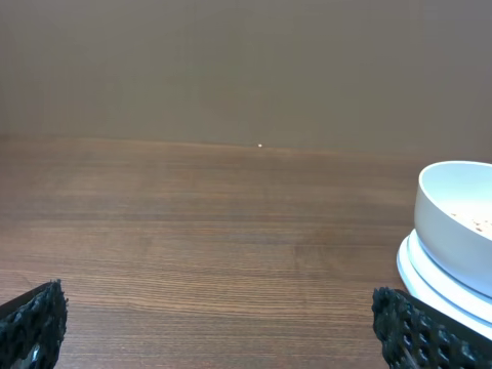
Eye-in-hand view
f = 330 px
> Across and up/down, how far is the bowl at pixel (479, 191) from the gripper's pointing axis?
27.4 cm right; 9.2 cm down
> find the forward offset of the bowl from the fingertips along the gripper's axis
25.1 cm
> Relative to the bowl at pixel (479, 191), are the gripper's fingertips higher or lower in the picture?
lower
